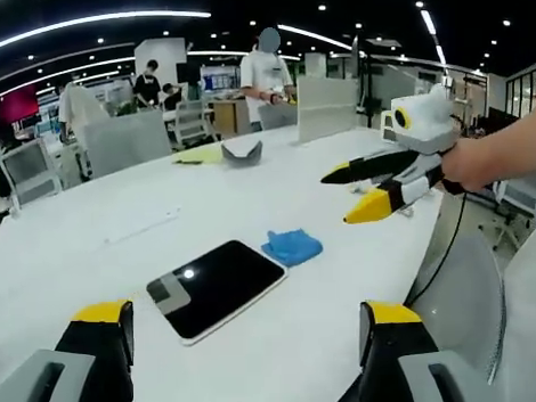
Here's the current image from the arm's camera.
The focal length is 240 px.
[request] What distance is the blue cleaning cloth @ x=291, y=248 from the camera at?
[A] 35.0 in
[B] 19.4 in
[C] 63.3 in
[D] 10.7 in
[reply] B
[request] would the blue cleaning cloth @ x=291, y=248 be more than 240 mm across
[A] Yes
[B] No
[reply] B
